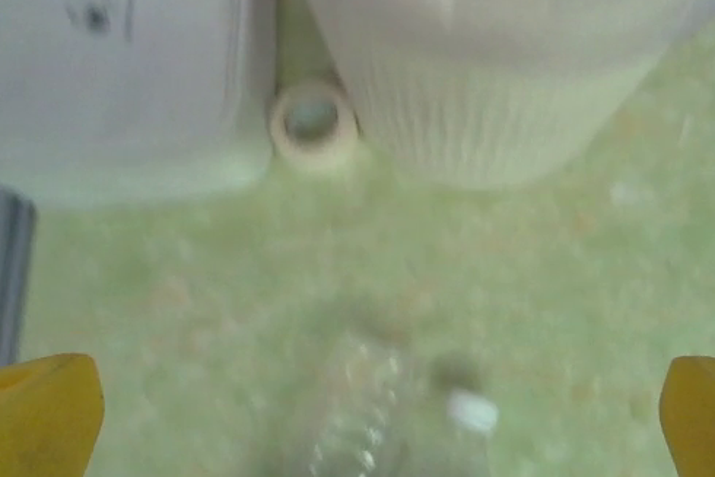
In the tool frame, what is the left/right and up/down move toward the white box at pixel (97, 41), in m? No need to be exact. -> left by 0.21 m and down by 0.05 m
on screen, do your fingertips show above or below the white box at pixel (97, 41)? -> below
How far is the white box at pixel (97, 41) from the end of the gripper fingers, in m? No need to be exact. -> 0.41 m
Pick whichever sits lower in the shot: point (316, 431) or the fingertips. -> point (316, 431)
